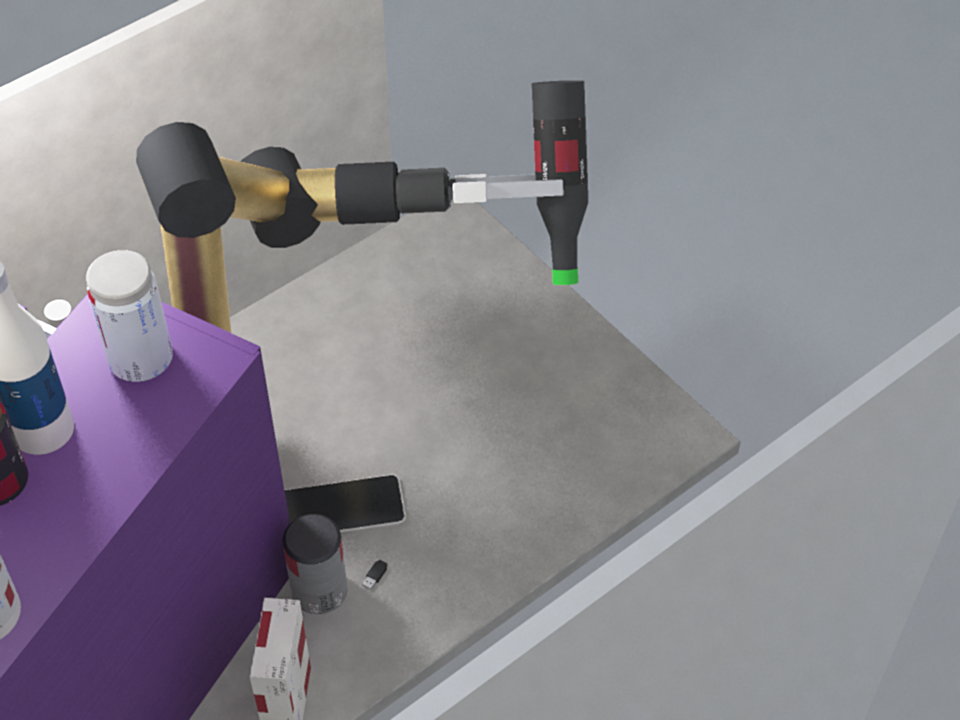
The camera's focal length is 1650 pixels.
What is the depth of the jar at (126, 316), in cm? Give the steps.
Actual span ≈ 6.3 cm
Opposite edges: (96, 324), (162, 307)
Span in the image = √((162 − 96)² + (324 − 307)²) = 68 px
Distance = focal length × actual span ÷ span in the image = 1650 × 6.3 ÷ 68 = 152.9 cm
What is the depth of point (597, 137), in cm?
340.8
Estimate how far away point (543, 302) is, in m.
2.226
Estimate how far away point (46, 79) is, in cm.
197.8
